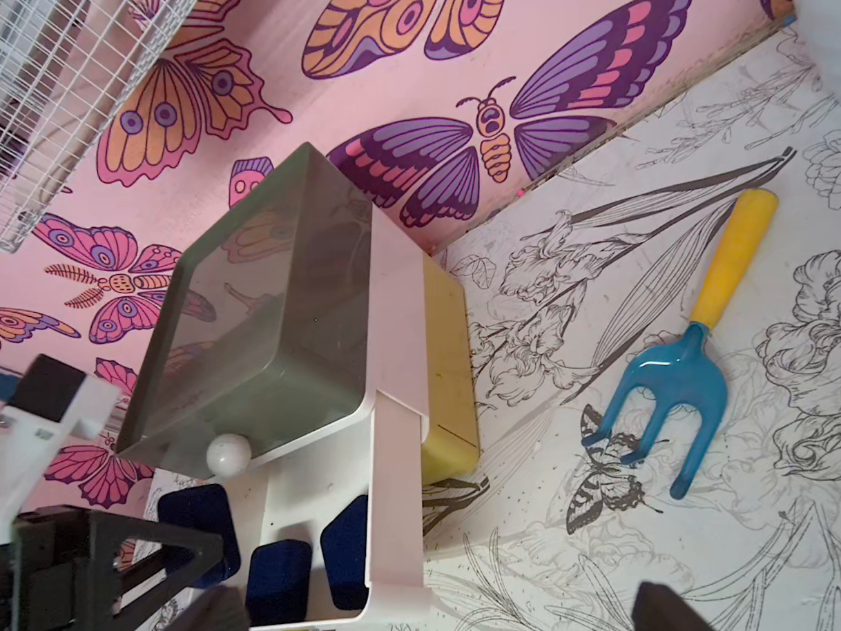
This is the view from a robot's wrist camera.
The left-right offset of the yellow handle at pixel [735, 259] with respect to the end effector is 8.2 inches right.
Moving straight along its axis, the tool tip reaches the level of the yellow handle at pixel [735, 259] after 10.1 inches.
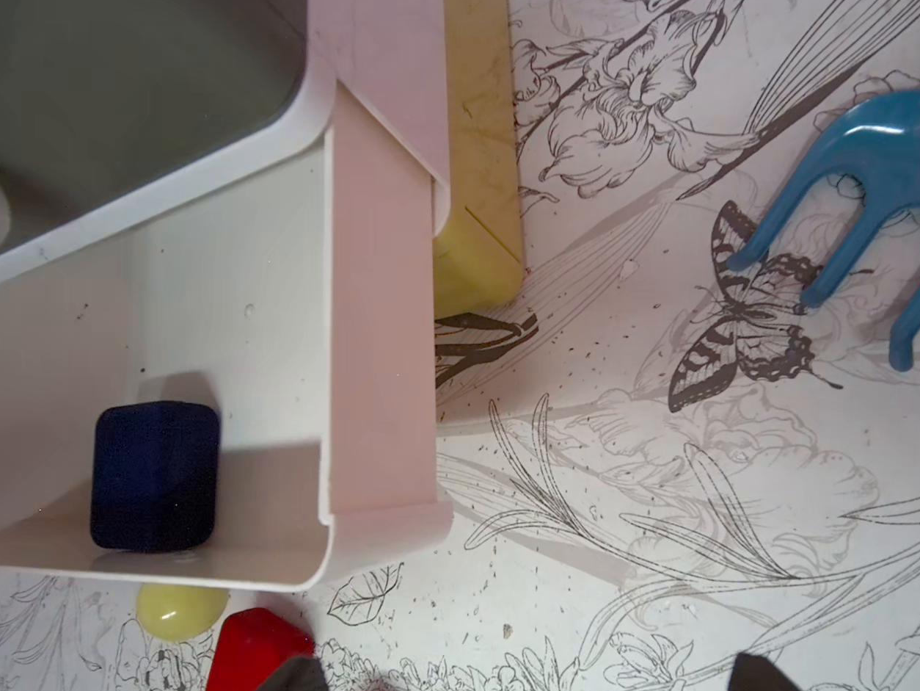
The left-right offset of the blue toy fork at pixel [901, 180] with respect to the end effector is 5.7 inches right.
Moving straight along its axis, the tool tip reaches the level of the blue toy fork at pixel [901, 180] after 5.8 inches.
